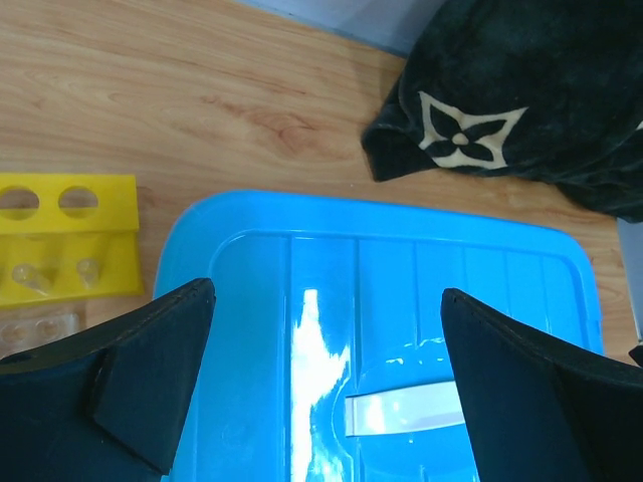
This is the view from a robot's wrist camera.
In this image, would the yellow holed tube rack @ x=65, y=250 be right or left of the blue lid?
=> left
Would the fingertips undershoot the blue lid if the gripper advanced 7 centimetres? (yes/no)
=> no
